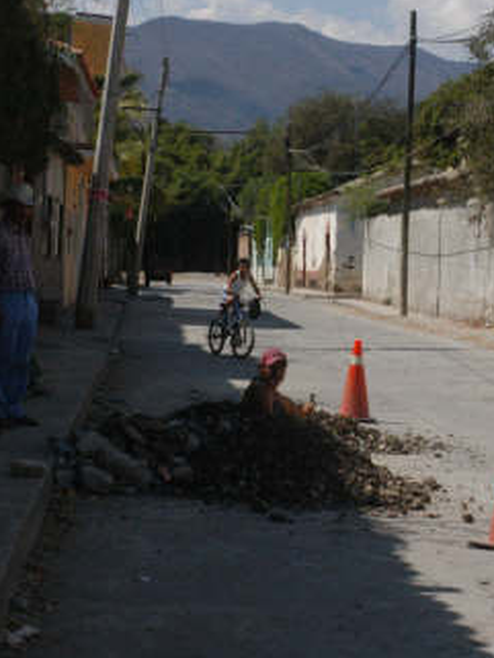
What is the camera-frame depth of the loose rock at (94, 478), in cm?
816.4
